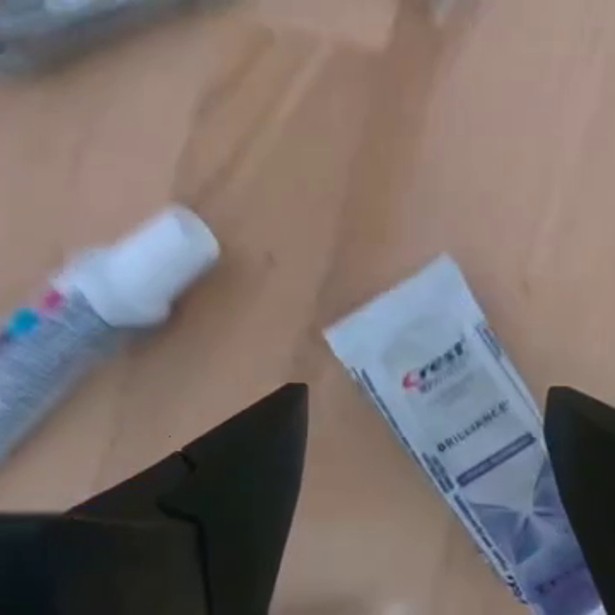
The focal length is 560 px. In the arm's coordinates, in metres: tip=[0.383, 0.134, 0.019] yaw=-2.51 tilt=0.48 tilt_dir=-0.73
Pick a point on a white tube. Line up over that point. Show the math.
White tube: pixel (462, 429)
Where the gripper would land: (439, 399)
Gap right in the image ~ 0.005 m
Gap up in the image ~ -0.007 m
Image right, in the arm's axes = (cos(yaw), sin(yaw)) = (cos(-2.51), sin(-2.51)) = (-0.807, -0.590)
Image up, in the arm's axes = (-sin(yaw), cos(yaw)) = (0.590, -0.807)
Move = gap right * image right + gap up * image up = 0.005 * (-0.807, -0.590) + (-0.007) * (0.590, -0.807) = (-0.008, 0.003) m
Target = tip + move = (0.383, 0.134) + (-0.008, 0.003) = (0.375, 0.137) m
Length of the move = sqrt((-0.008)**2 + 0.003**2) = 0.009 m
Lined up before moving (within 0.02 m)? 0.009 < 0.02, so yes
